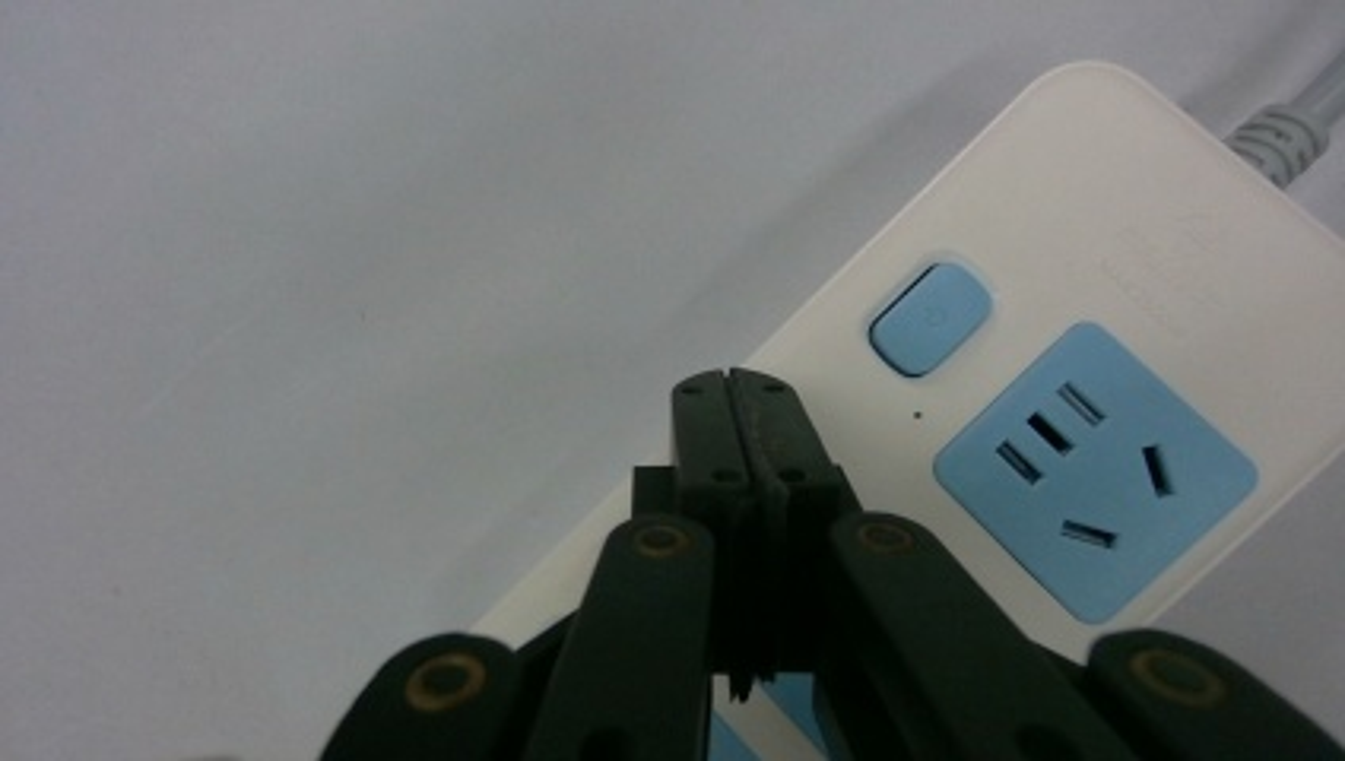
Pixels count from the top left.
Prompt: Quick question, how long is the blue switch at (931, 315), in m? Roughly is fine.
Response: 0.02 meters

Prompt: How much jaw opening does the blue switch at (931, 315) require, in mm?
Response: 12 millimeters

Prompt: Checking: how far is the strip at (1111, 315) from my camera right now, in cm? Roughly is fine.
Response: 10 centimeters

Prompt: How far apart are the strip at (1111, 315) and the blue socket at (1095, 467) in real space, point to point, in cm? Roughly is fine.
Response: 2 centimeters

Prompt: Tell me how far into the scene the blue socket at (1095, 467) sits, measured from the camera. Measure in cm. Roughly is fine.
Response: 10 centimeters

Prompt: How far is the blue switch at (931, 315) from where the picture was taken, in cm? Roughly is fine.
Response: 11 centimeters

